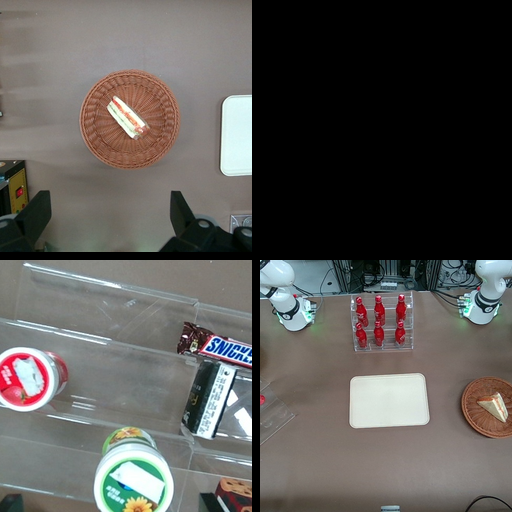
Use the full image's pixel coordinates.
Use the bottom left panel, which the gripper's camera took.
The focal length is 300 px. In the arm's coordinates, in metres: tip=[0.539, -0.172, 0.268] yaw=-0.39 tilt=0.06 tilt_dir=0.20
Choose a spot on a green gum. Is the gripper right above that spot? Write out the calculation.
Green gum: at (134, 482)
Where the gripper would land: (113, 465)
Offset right in the picture: about 0.015 m
Offset up in the picture: about -0.013 m
Picture right, in the arm's axes = (cos(yaw), sin(yaw)) = (cos(-0.39), sin(-0.39)) = (0.925, -0.380)
Picture up, in the arm's axes = (-sin(yaw), cos(yaw)) = (0.380, 0.925)
Move = offset right * picture right + offset up * picture up = 0.015 * (0.925, -0.380) + (-0.013) * (0.380, 0.925) = (0.009, -0.018) m
New position = tip + move = (0.539, -0.172) + (0.009, -0.018) = (0.548, -0.190) m
Length of the move = sqrt(0.009^2 + (-0.018)^2) = 0.02012 m
Lined up (within 0.02 m)? 0.02012 >= 0.02, so no
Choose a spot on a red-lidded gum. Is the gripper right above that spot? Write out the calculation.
Red-lidded gum: at (27, 379)
Where the gripper would land: (113, 465)
Offset right in the picture: about -0.071 m
Offset up in the picture: about 0.059 m
Picture right, in the arm's axes = (cos(yaw), sin(yaw)) = (cos(-0.39), sin(-0.39)) = (0.925, -0.380)
Picture up, in the arm's axes = (-sin(yaw), cos(yaw)) = (0.380, 0.925)
Move = offset right * picture right + offset up * picture up = -0.071 * (0.925, -0.380) + 0.059 * (0.380, 0.925) = (-0.043, 0.082) m
New position = tip + move = (0.539, -0.172) + (-0.043, 0.082) = (0.496, -0.090) m
Length of the move = sqrt((-0.043)^2 + 0.082^2) = 0.093 m
Lined up (within 0.02 m)? 0.093 >= 0.02, so no
